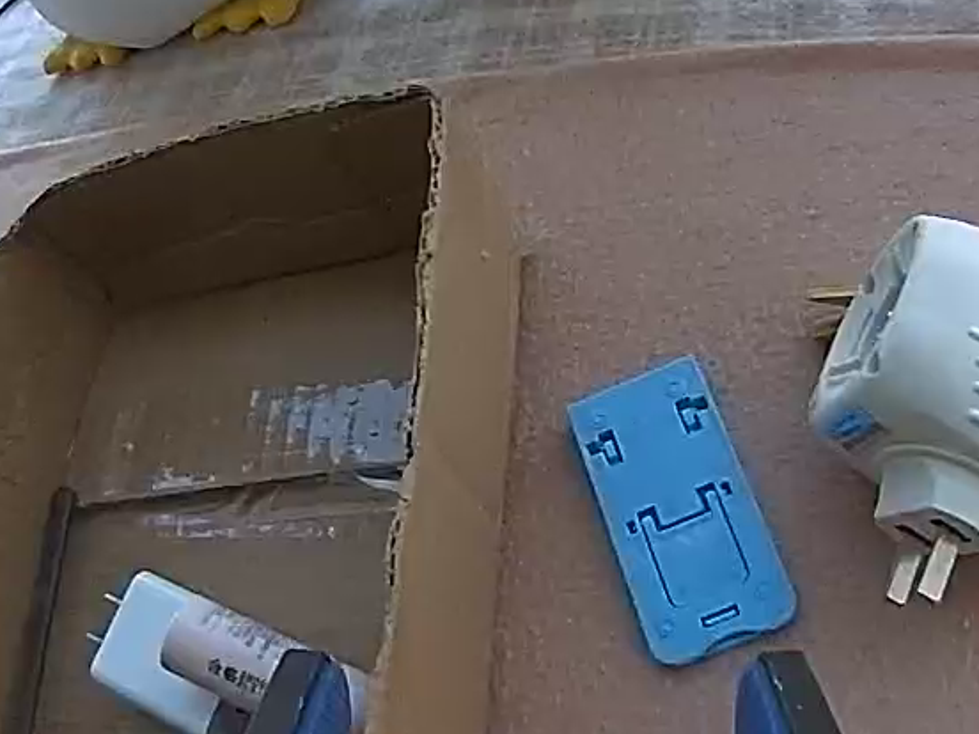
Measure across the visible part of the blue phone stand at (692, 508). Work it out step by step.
Physical size ≈ 3.8 cm
Edges: (607, 542), (751, 486)
Apparent size = √((751 − 607)² + (542 − 486)²) = 155 px
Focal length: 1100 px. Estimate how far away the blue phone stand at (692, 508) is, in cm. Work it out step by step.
Distance from the camera = focal length × physical size ÷ apparent size = 1100 × 3.8 ÷ 155 = 27.0 cm
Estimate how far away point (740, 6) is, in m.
0.366
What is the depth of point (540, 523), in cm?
28.6
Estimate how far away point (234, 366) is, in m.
0.342
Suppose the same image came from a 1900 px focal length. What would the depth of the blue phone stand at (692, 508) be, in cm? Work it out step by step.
Distance from the camera = focal length × physical size ÷ apparent size = 1900 × 3.8 ÷ 155 = 46.6 cm
